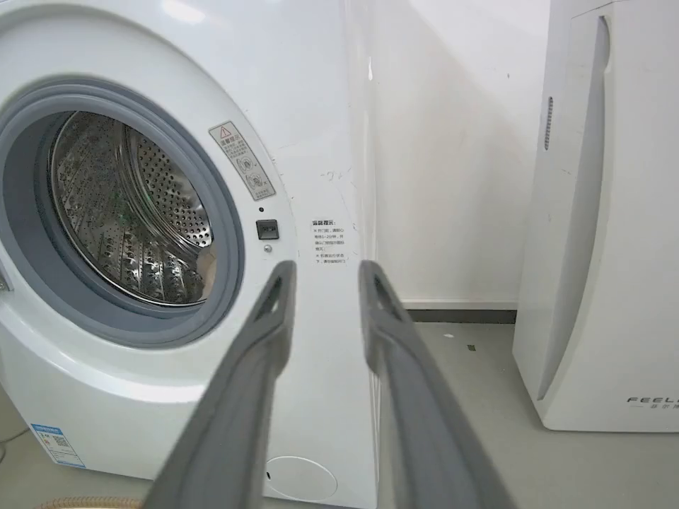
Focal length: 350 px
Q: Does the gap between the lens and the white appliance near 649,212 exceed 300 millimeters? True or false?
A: true
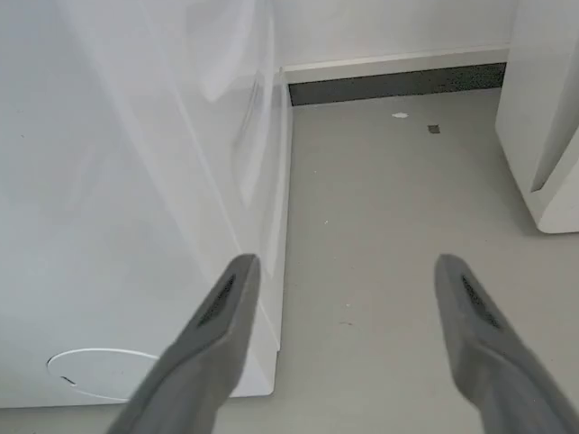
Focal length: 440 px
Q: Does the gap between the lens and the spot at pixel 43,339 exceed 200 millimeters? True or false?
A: true
